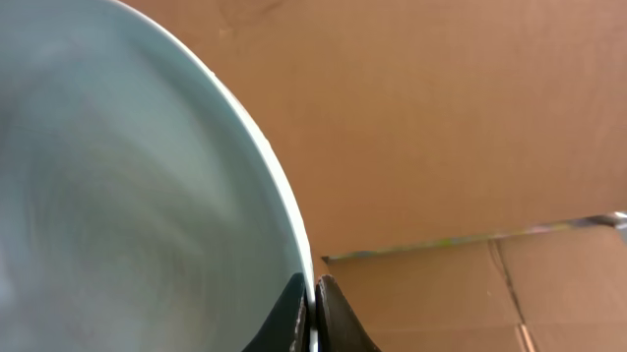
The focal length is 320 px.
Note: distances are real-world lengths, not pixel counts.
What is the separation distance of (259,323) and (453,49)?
1.468 ft

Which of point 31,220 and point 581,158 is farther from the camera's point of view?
point 581,158

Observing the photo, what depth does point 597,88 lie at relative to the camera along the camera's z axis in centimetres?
47.1

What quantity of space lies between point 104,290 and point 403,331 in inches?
29.82

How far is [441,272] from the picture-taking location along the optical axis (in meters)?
0.786

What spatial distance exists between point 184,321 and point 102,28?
0.110 m

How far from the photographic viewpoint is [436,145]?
22.04 inches

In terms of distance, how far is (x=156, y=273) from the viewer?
0.119 m

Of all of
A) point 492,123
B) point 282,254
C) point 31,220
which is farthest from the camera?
point 492,123

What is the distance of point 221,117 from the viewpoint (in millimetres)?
102

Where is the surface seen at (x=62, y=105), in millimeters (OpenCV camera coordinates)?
(-98, -27, 122)

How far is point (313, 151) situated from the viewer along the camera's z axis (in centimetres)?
59.0

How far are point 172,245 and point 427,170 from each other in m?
0.564

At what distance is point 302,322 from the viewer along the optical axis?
69 mm

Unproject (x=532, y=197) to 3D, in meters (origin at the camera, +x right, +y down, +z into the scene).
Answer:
(0.454, 0.044, 0.657)

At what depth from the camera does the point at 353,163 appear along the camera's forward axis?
606 mm

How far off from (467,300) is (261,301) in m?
0.781

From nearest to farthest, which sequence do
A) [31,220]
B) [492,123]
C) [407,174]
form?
[31,220] < [492,123] < [407,174]

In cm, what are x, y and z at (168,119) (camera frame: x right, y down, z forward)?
(-4.9, -1.9, 10.8)

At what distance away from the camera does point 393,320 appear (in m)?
0.764

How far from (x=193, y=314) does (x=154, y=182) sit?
0.165 feet

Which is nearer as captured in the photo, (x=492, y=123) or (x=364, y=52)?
(x=364, y=52)

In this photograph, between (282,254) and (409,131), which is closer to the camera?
(282,254)
